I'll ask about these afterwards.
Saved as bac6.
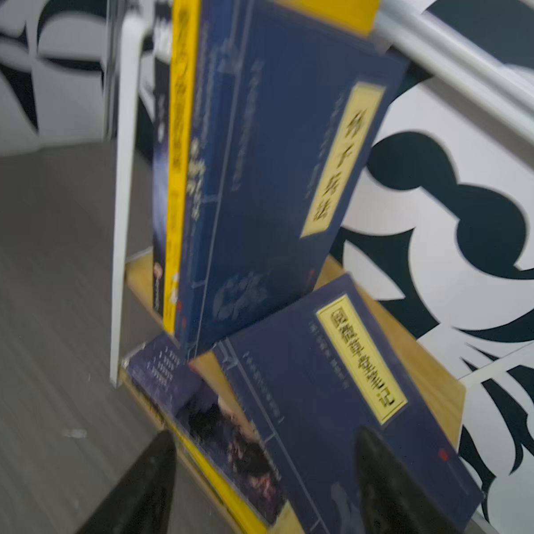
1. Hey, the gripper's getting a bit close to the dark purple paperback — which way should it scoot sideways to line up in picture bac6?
left
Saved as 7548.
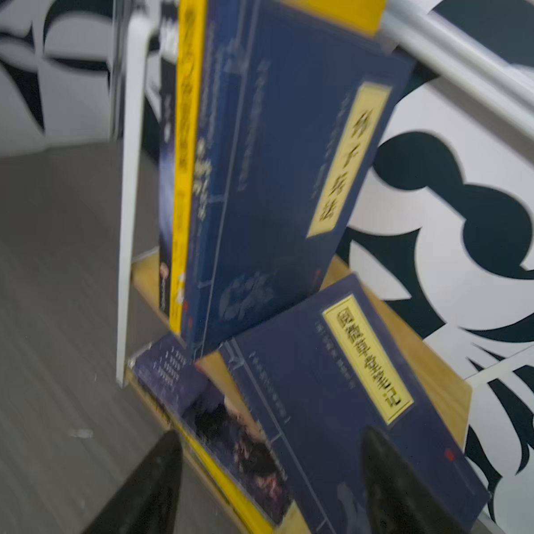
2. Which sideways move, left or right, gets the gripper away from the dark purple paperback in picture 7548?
right
